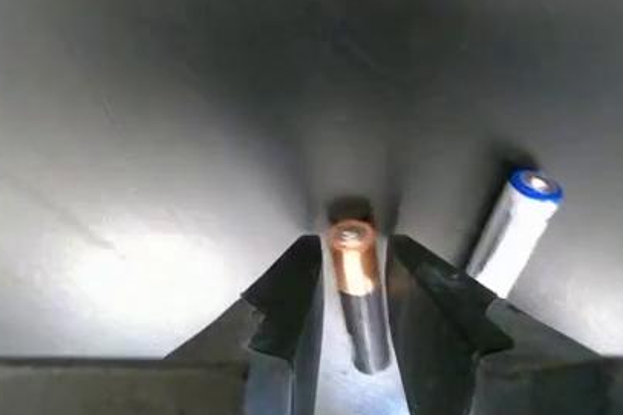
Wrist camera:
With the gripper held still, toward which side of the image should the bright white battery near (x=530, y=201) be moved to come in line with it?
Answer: left
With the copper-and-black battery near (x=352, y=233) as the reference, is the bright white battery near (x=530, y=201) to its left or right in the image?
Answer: right
